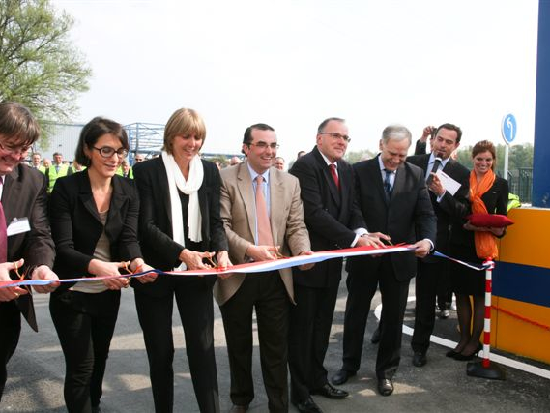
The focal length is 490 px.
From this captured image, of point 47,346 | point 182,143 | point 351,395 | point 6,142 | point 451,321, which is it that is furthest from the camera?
point 451,321

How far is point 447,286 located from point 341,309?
1480 millimetres

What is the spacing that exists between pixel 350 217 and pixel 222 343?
87.8 inches

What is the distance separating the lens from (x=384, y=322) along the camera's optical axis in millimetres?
4398

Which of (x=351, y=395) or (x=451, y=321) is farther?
(x=451, y=321)

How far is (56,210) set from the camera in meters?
3.01

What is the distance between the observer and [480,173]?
16.4 ft

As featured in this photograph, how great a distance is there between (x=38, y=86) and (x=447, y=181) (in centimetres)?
3230

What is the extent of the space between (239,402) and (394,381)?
1527 mm

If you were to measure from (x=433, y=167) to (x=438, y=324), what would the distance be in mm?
2188

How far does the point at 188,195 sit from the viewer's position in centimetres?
332

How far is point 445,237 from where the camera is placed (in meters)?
5.21

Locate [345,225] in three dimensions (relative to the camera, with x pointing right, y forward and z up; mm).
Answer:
(596, 4167, -163)

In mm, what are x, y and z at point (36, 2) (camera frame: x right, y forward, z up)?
(-15422, 31874, 13174)

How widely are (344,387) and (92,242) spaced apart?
2.56 m

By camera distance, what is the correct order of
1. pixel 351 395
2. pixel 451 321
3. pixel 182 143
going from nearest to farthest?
pixel 182 143, pixel 351 395, pixel 451 321

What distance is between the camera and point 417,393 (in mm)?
4222

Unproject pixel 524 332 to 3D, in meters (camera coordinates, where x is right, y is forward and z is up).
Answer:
(2.57, 5.07, -1.29)

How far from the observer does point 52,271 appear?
3011mm

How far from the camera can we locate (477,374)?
179 inches

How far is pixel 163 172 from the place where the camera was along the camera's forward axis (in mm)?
3286

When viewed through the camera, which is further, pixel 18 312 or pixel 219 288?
pixel 219 288

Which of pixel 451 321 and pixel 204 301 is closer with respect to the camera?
pixel 204 301
